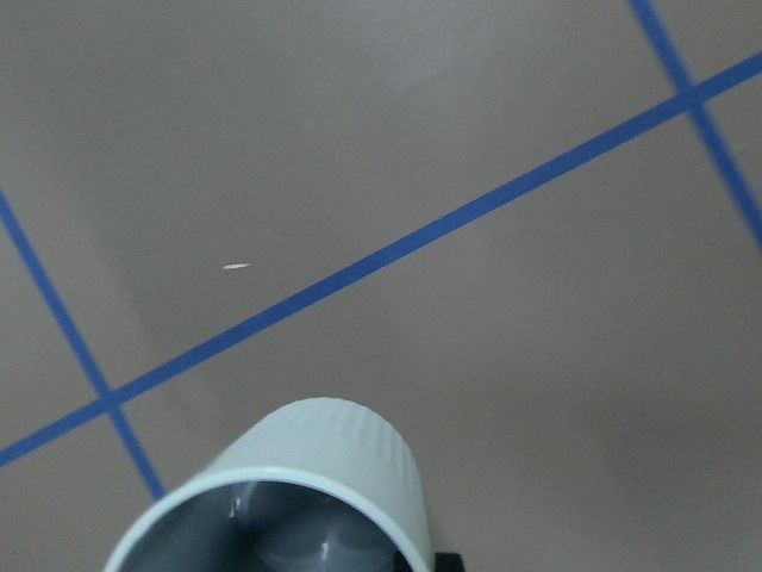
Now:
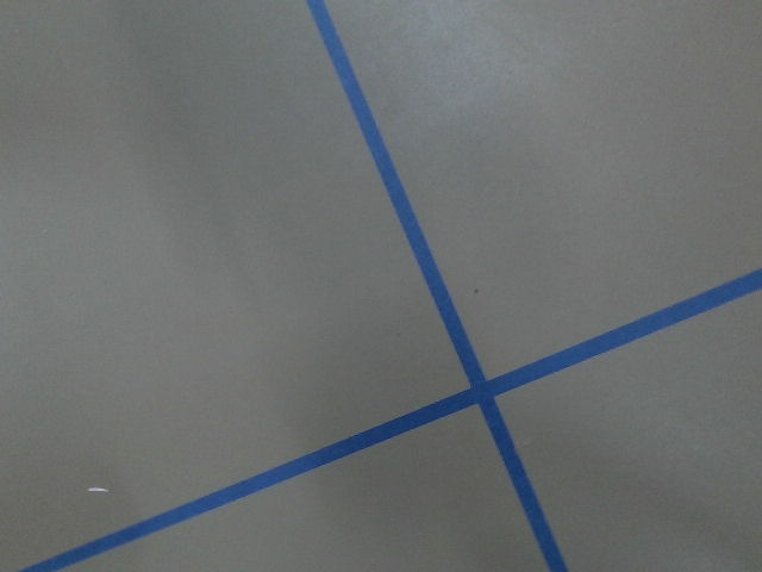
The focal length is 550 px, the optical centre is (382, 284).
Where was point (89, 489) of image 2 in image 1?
[226, 266]
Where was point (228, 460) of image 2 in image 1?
[395, 211]
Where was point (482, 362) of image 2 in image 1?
[691, 66]
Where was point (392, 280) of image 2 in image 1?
out of view
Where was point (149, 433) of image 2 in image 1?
[298, 192]
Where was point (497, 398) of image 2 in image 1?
[706, 103]
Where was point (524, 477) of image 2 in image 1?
[741, 185]
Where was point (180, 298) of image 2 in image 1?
[327, 31]
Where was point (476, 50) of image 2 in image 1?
out of view
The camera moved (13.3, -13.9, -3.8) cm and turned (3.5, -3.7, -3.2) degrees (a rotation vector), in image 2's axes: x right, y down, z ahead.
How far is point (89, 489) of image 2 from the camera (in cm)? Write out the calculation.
Match in image 1: (226, 266)
Lens distortion: small
Without the rotation = (226, 266) rotated by (-3.5, 3.7, 3.2) degrees = (264, 292)
Shift in y = 292 - 489 = -197 px
Pixels from centre = 292 - 284 = 8 px
Depth = (focal length * move down - pixels from centre * move ahead) / shift = (550 * (-13.9) - 8 * (-3.8)) / (-197) = (-7645 - (-30.4)) / (-197) = -7614.6 / (-197) = 38.7 cm
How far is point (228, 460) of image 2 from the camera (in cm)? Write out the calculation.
Match in image 1: (395, 211)
Lens distortion: small
Without the rotation = (395, 211) rotated by (-3.5, 3.7, 3.2) degrees = (434, 247)
Shift in y = 247 - 460 = -213 px
Pixels from centre = 247 - 284 = -37 px
Depth = (focal length * move down - pixels from centre * move ahead) / shift = (550 * (-13.9) - (-37) * (-3.8)) / (-213) = (-7645 - 140.6) / (-213) = -7785.6 / (-213) = 36.6 cm
